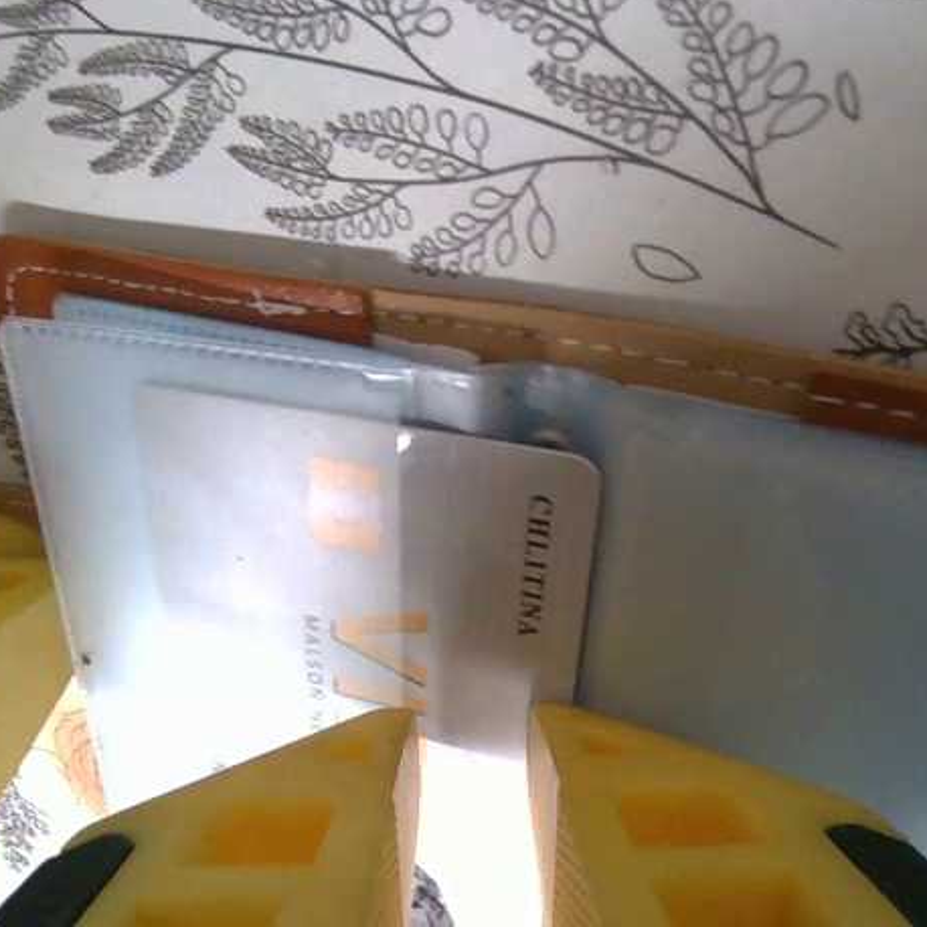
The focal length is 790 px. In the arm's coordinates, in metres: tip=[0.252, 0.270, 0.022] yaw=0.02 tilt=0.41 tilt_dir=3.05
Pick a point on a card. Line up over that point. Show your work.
Card: pixel (482, 561)
Going straight down, the gripper lands at: (482, 728)
Offset right in the image ≈ 0.000 m
Offset up in the image ≈ 0.023 m
Image right, in the arm's axes = (cos(yaw), sin(yaw)) = (cos(0.02), sin(0.02)) = (1.000, 0.020)
Image up, in the arm's axes = (-sin(yaw), cos(yaw)) = (-0.020, 1.000)
Move = offset right · image right + offset up · image up = 0.000 · (1.000, 0.020) + 0.023 · (-0.020, 1.000) = (0.000, 0.023) m
New position = tip + move = (0.252, 0.270) + (0.000, 0.023) = (0.252, 0.293) m
Length of the move = √(0.000² + 0.023²) = 0.023 m
Lined up before the move (within 0.02 m)? 0.023 ≥ 0.02, so no
